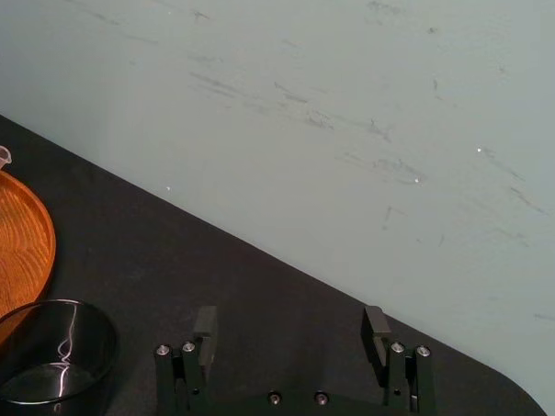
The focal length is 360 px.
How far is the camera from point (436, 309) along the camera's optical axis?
0.423 metres

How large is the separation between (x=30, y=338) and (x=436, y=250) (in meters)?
0.375

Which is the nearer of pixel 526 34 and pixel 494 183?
pixel 526 34

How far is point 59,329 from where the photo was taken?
227 mm

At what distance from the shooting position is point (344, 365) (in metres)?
0.336

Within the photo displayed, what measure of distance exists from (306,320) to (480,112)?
26.4cm

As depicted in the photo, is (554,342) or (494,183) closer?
(494,183)

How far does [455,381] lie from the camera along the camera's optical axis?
0.374 meters

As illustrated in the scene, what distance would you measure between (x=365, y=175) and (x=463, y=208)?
10.7 centimetres

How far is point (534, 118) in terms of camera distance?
0.328 meters

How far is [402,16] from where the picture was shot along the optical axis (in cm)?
33.4

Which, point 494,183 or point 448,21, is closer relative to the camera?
point 448,21

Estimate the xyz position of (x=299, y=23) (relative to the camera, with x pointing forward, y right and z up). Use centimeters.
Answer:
(36.4, 2.2, 18.7)

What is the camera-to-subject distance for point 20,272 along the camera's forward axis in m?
0.290

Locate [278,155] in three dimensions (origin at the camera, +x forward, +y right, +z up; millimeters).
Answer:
(419, 2, 61)

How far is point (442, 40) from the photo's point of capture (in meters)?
0.330

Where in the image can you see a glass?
(47, 350)

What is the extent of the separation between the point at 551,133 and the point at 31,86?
61.3 centimetres
